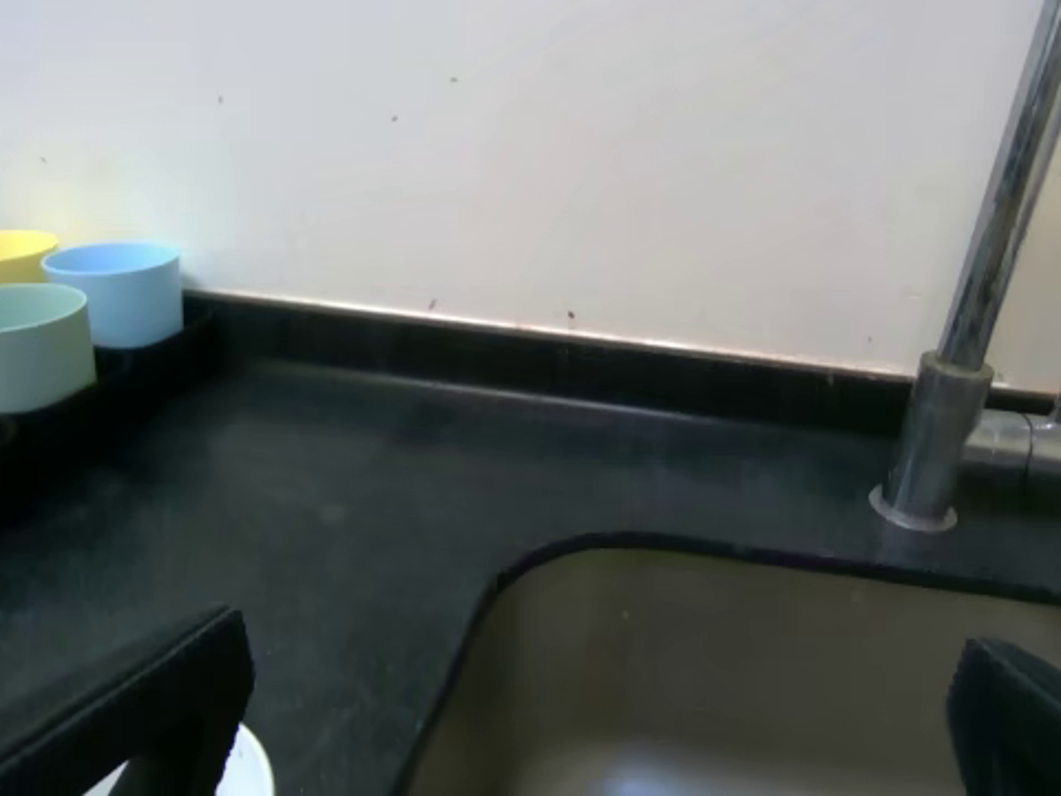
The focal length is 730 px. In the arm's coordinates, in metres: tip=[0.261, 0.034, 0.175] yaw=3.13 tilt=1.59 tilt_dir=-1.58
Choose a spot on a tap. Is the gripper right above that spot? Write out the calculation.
Tap: pixel (980, 288)
Spot straight below the gripper: below the image
Offset right in the image ≈ 0.185 m
Offset up in the image ≈ 0.271 m
Image right, in the arm's axes = (cos(yaw), sin(yaw)) = (cos(3.13), sin(3.13)) = (-1.000, 0.012)
Image up, in the arm's axes = (-sin(yaw), cos(yaw)) = (-0.012, -1.000)
Move = offset right * image right + offset up * image up = 0.185 * (-1.000, 0.012) + 0.271 * (-0.012, -1.000) = (-0.188, -0.269) m
New position = tip + move = (0.261, 0.034) + (-0.188, -0.269) = (0.073, -0.235) m
Length of the move = sqrt((-0.188)^2 + (-0.269)^2) = 0.328 m
Lined up (within 0.02 m)? 0.328 >= 0.02, so no
